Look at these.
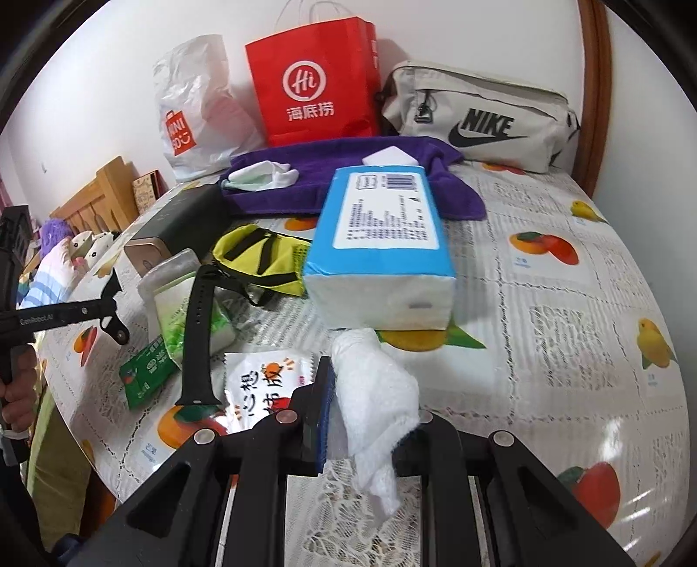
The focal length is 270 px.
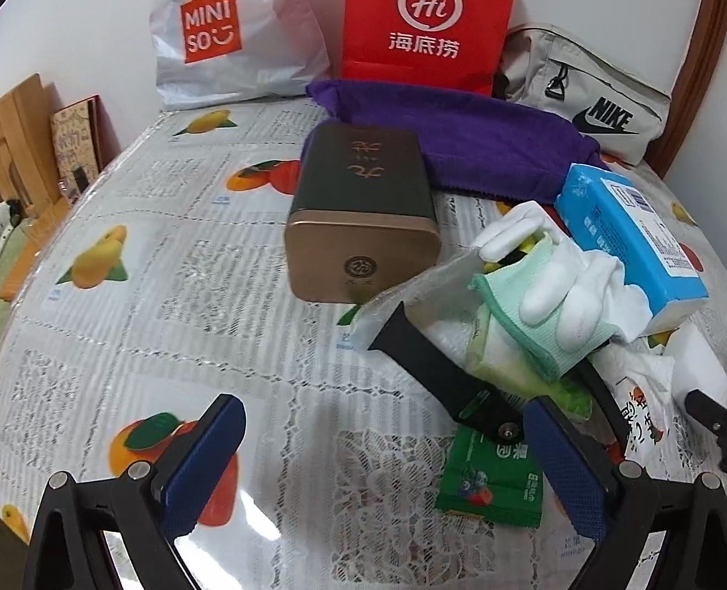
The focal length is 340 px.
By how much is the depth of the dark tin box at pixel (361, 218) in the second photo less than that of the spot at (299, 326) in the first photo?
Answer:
3.3cm.
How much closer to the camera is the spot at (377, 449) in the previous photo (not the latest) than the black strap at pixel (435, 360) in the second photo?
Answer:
8.6cm.
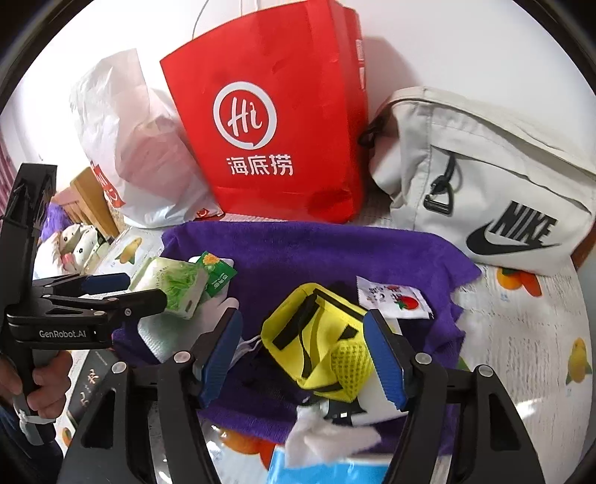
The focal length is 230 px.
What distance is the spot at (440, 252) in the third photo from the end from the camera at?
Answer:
15.0cm.
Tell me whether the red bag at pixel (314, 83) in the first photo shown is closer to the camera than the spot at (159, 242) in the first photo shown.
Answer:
No.
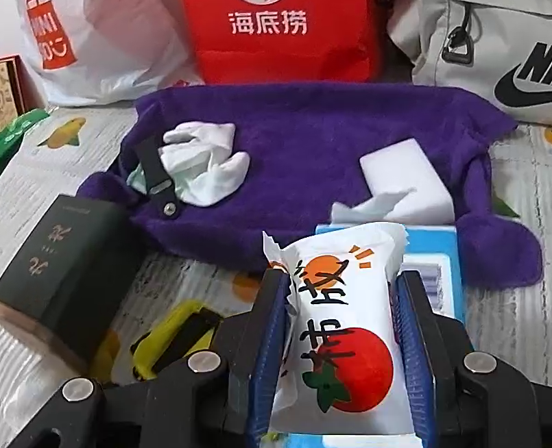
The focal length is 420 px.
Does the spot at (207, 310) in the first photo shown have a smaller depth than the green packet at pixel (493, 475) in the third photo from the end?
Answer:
No.
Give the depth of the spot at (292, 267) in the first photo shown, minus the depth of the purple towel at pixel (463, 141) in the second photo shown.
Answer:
-14.2cm.
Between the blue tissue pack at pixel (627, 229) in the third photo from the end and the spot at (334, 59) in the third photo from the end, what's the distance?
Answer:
45.8cm.
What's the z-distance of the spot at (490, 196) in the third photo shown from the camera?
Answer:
16.3cm.
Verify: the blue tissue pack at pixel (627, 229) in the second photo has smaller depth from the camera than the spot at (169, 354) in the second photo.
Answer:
No.
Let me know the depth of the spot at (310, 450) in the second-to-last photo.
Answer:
9.3cm.
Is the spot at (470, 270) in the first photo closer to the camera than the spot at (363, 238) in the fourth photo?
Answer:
No.
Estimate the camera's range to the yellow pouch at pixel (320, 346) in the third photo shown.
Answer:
15.9cm.
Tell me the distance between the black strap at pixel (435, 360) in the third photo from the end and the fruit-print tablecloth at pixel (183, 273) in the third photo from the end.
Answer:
17.3cm.
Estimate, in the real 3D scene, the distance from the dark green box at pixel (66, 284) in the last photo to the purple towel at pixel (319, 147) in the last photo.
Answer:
26.0cm.
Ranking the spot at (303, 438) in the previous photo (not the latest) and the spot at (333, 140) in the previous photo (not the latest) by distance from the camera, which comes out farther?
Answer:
The spot at (333, 140) in the previous photo (not the latest).
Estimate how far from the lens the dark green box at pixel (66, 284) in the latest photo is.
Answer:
26.2cm.
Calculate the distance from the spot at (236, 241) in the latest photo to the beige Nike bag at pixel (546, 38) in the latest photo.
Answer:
33.8cm.
